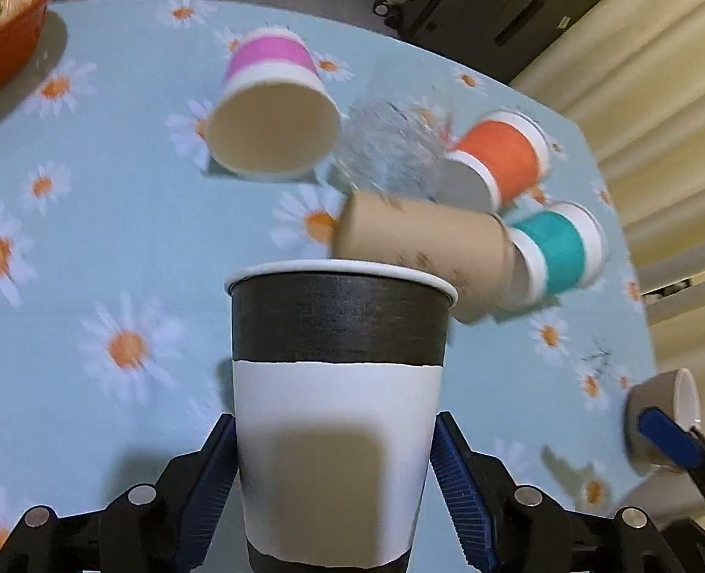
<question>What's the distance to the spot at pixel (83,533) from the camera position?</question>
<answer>57 mm.</answer>
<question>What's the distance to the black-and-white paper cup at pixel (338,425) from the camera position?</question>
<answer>88 mm.</answer>
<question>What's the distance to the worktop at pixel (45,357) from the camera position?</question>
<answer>147 mm.</answer>
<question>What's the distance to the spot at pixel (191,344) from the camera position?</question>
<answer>183 mm.</answer>
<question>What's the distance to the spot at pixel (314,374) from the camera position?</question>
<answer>90 mm.</answer>
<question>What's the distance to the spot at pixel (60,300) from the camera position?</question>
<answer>160 mm.</answer>
